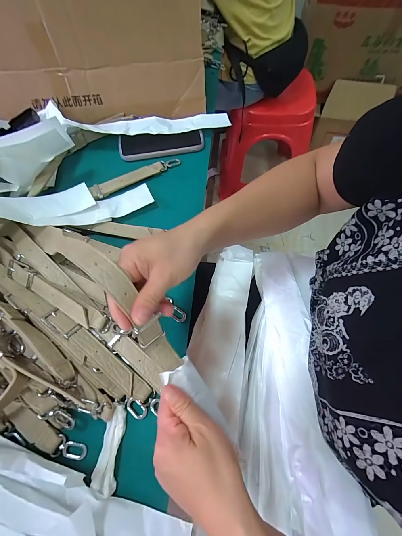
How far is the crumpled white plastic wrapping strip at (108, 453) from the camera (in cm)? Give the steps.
Endpoints: (117, 405), (101, 497)
Actual span ≈ 11.5 cm
Span in the image = sqrt((117 - 101)^2 + (497 - 405)^2) = 93 px
Focal length ≈ 250 px
Distance from the camera = focal length * actual span / span in the image = 250 * 11.5 / 93 = 30.9 cm
